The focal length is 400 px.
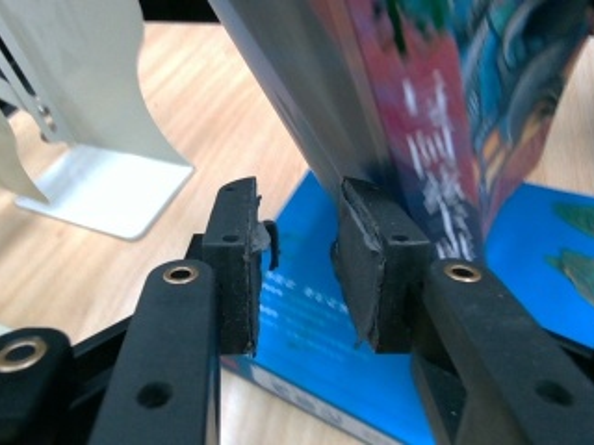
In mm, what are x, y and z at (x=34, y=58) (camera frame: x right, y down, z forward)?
(-208, -130, 304)

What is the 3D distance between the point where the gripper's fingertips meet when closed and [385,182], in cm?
2.6

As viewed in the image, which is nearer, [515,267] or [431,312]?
[431,312]

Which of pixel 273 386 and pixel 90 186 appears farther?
pixel 90 186

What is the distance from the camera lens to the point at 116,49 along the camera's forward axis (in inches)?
10.60

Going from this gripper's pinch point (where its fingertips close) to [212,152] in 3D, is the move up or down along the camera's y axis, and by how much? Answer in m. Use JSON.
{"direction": "up", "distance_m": 0.063}

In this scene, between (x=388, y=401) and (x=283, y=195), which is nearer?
(x=388, y=401)

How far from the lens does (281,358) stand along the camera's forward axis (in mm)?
191

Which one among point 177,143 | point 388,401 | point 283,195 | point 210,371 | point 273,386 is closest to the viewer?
point 210,371

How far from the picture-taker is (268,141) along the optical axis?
353 millimetres

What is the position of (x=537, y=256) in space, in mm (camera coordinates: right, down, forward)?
(124, 18, 216)

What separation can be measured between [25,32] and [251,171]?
19.9cm

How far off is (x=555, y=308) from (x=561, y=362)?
167mm

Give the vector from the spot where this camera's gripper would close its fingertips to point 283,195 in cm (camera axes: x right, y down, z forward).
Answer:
(-1.4, -2.2, 19.5)

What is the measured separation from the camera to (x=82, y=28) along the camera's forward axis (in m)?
0.266

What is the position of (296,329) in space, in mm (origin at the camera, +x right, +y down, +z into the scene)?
(-1, 53, 200)

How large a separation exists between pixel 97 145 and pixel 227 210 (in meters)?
0.322

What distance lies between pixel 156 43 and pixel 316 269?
1.420 feet

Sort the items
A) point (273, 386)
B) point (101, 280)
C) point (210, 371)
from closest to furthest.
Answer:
point (210, 371)
point (273, 386)
point (101, 280)

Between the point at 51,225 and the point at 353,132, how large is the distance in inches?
11.01

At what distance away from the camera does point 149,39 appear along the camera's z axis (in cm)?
52.1

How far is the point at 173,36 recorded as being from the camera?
520 mm

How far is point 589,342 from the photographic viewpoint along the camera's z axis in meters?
0.186

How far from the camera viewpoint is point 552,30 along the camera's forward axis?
148mm

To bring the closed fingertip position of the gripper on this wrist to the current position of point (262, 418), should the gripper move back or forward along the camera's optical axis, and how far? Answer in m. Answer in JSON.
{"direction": "forward", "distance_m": 0.090}

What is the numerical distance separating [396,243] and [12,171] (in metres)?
0.296

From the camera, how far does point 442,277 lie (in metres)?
0.075
